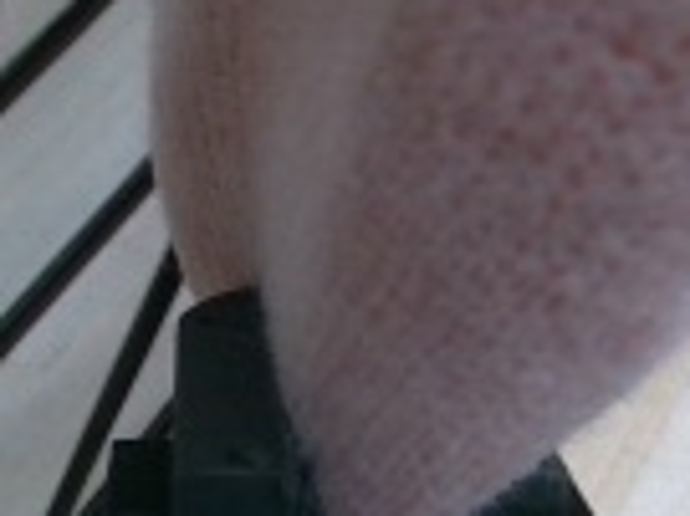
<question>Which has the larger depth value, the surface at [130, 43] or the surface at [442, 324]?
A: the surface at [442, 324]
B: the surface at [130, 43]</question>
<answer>B</answer>
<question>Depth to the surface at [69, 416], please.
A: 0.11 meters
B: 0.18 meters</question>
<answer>B</answer>
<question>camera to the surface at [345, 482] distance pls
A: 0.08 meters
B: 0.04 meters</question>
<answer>A</answer>
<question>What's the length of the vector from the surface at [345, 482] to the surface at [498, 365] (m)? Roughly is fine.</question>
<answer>0.02 meters</answer>
